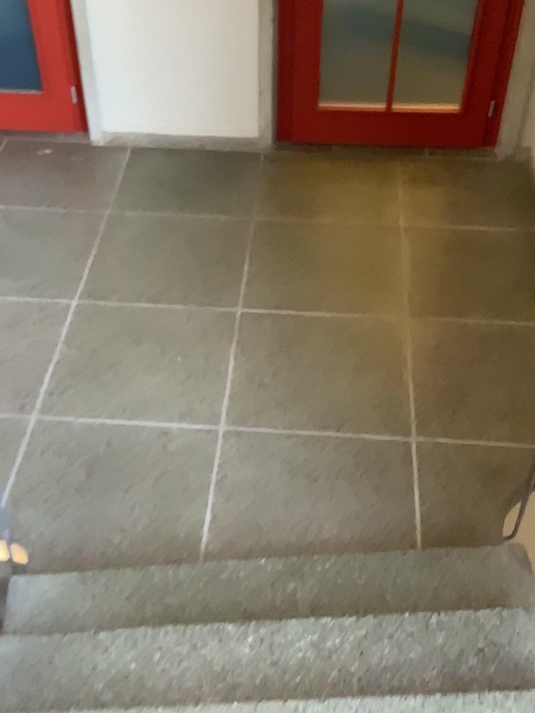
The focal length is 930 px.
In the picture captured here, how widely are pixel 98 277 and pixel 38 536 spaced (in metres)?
1.38

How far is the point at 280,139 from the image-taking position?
4.85m

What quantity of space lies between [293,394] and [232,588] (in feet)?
3.28

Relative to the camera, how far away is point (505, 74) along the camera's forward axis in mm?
4582

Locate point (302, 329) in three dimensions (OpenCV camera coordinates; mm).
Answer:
(146, -116, 3917)

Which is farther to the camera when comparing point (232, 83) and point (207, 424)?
point (232, 83)

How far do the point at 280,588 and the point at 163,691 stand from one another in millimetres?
552

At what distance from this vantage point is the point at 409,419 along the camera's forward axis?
3565 millimetres

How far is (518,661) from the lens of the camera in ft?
8.31

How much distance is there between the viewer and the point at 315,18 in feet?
14.6

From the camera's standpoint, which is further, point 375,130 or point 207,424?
point 375,130

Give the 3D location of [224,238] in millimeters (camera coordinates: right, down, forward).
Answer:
(-205, -560, 4371)

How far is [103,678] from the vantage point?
2.44 metres

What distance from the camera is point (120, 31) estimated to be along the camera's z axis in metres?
4.54

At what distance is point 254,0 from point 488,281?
175 centimetres

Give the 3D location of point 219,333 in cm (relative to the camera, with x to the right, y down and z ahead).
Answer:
(-20, -10, 390)

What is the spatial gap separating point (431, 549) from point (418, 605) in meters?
0.41

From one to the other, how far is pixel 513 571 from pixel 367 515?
1.80 feet

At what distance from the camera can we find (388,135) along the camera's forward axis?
4851 mm

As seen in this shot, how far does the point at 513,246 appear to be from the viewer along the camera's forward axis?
4.35 meters
